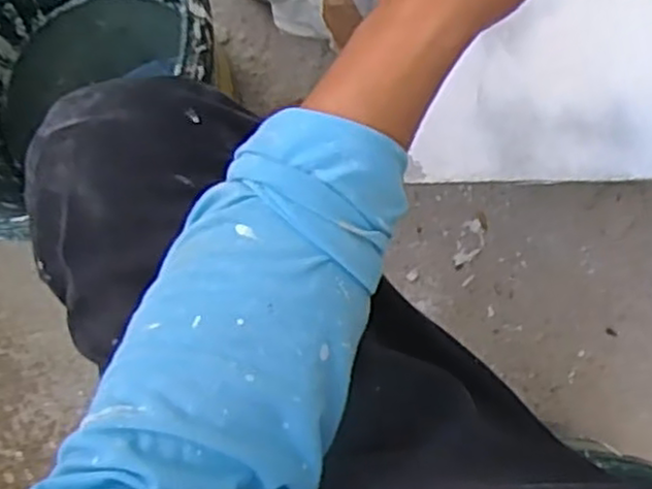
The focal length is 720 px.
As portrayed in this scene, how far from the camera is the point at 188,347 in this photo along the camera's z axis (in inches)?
11.58

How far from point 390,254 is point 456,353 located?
1.393ft

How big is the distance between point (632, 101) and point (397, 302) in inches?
9.62

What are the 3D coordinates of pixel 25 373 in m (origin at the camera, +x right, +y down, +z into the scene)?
(-0.352, 0.157, 0.902)

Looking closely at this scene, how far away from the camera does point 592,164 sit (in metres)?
0.51

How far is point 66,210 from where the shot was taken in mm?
370

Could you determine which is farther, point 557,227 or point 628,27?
point 557,227

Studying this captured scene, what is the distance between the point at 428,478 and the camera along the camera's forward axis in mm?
322

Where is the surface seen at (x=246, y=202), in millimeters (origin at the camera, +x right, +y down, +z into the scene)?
(-33, -17, 319)

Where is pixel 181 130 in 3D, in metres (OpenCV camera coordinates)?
(-0.069, -0.055, 0.369)

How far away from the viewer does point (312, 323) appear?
11.98 inches

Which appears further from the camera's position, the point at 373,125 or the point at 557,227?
the point at 557,227

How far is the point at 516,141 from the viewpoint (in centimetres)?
51.6

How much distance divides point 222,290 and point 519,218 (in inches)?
23.88

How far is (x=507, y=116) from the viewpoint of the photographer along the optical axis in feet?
1.70

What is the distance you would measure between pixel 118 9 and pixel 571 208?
587 mm

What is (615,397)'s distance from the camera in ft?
2.70

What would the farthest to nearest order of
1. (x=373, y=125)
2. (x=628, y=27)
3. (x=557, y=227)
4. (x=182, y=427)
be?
(x=557, y=227)
(x=628, y=27)
(x=373, y=125)
(x=182, y=427)

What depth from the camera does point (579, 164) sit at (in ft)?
1.68

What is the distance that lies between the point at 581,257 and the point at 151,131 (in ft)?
2.02

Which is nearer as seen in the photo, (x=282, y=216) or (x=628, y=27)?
(x=282, y=216)

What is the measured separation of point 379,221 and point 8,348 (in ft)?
2.35

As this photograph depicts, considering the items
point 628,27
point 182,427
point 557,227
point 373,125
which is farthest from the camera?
point 557,227
